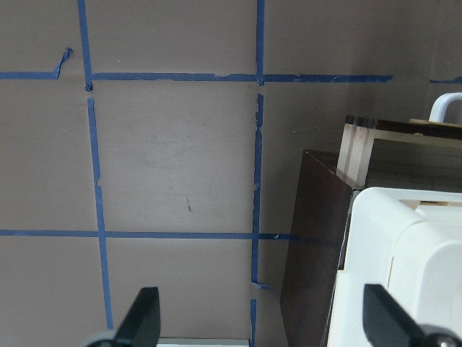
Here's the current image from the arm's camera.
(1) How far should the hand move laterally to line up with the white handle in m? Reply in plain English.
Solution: 0.254 meters to the right, approximately.
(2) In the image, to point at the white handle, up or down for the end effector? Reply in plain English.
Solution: Looks like up.
